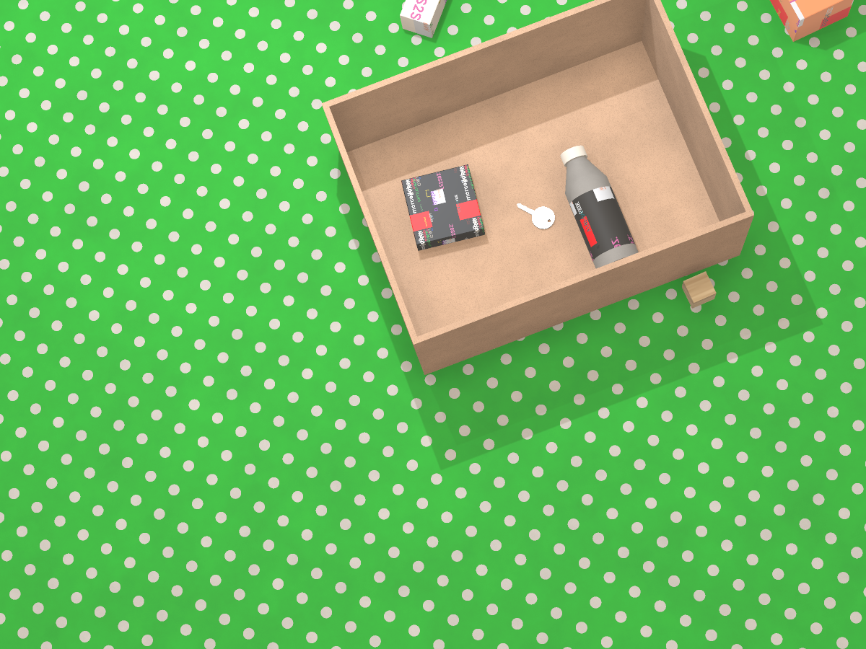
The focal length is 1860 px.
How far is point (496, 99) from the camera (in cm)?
227.0
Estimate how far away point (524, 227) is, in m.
2.231
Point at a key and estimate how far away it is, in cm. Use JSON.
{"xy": [540, 216], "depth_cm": 223.0}
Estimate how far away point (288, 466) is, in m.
2.189
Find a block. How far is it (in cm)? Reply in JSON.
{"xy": [698, 290], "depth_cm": 217.3}
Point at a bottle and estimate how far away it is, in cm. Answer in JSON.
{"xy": [596, 210], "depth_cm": 217.5}
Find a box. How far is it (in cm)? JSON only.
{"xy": [443, 208], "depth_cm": 221.5}
